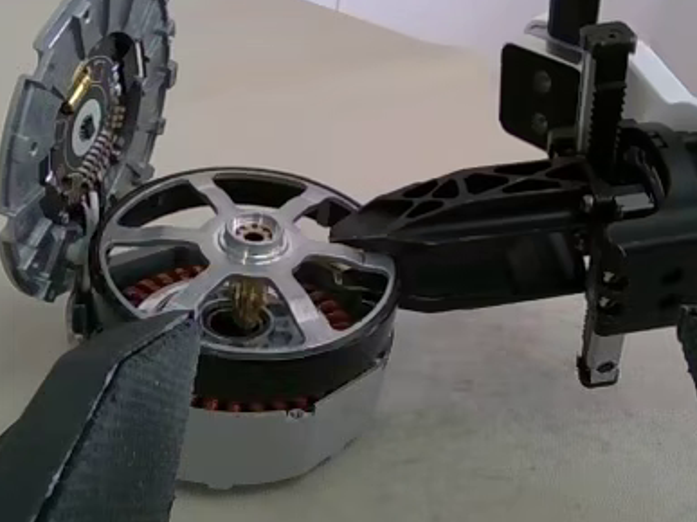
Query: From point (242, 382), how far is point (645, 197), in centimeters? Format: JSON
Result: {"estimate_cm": 11.2}
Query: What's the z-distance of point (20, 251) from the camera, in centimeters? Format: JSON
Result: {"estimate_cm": 15.9}
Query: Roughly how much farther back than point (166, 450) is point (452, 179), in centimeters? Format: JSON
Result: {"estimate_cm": 11.0}
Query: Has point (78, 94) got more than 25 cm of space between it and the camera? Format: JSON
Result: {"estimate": false}
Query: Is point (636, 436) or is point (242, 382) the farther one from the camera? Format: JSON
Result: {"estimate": "point (636, 436)"}
